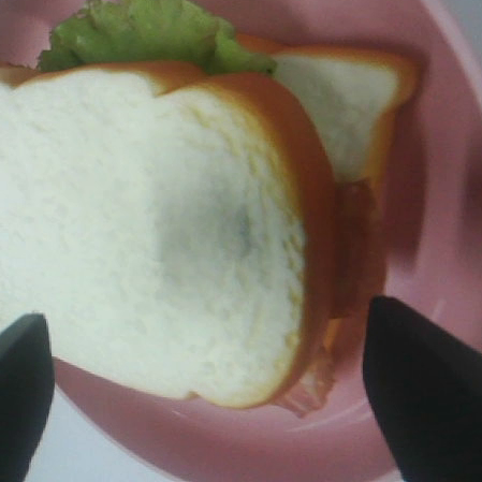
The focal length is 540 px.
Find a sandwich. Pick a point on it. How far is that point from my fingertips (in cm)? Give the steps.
Where the fingertips would meet: at (198, 344), depth ≈ 12.0 cm
Sandwich: at (172, 189), depth ≈ 14.5 cm
Ahead = object depth - fingertip depth = 14.5 - 12.0 = 2.5 cm
Right of the fingertips ≈ -0.7 cm
Down from the fingertips ≈ -3.6 cm
Straight-line distance = √(ahead² + right² + down²) = √(2.5² + (-0.7)² + (-3.6)²) = 4.4 cm
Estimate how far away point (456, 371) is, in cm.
8.6
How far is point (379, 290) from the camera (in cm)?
15.9
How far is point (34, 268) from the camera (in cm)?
18.3
